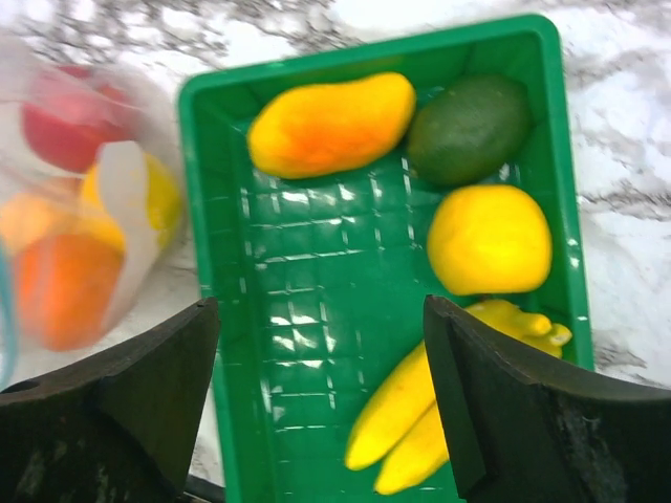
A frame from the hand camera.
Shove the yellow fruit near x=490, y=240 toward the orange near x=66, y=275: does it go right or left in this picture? Left
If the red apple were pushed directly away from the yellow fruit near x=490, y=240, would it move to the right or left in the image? Left
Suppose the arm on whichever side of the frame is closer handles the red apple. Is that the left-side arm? Yes
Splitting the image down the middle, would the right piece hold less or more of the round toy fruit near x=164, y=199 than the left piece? Less
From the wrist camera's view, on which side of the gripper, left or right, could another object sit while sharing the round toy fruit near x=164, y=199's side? Left
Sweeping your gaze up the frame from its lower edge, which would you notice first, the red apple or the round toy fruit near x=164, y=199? The round toy fruit
